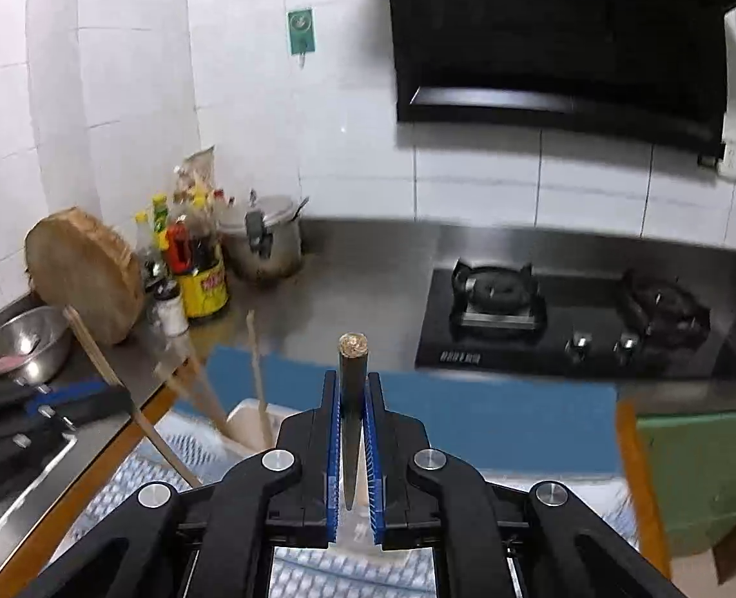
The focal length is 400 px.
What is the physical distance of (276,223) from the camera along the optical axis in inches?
36.69

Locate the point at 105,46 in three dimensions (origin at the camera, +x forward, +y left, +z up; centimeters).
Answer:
(64.1, 61.3, 59.4)

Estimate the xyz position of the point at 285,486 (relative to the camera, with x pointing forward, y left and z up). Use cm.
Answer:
(7.5, 1.7, -3.9)

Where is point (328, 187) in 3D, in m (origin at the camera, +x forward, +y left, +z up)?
(1.074, 0.109, 0.309)

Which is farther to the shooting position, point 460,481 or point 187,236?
point 187,236

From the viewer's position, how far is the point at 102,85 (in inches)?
26.50

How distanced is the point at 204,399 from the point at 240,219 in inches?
27.59

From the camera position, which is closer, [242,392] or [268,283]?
[242,392]

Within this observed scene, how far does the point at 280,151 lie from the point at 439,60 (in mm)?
512

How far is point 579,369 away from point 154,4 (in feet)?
4.403

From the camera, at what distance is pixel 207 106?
3.378ft

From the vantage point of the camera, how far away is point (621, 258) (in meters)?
0.928

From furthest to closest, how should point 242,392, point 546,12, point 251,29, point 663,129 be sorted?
point 251,29
point 663,129
point 546,12
point 242,392

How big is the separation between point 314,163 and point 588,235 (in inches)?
30.54

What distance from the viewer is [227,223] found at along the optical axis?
3.066 feet

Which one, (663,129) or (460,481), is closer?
(460,481)

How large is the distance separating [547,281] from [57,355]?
1.167 metres

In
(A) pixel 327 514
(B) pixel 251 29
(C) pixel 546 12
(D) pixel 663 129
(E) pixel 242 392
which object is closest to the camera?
(A) pixel 327 514

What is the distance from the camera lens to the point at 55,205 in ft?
2.592

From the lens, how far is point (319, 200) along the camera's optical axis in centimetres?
109.8

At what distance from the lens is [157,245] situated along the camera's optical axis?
87.0 centimetres

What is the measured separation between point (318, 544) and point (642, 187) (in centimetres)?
113.9

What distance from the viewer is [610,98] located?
28.63 inches
